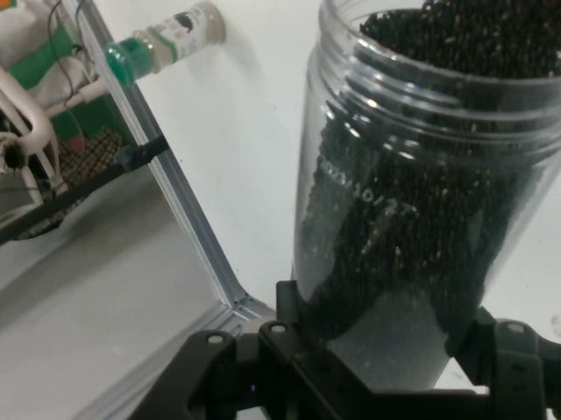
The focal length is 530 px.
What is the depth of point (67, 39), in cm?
210.6
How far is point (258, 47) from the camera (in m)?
0.46
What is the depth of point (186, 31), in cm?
45.6
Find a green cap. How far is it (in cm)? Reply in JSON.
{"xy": [129, 59], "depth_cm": 42.9}
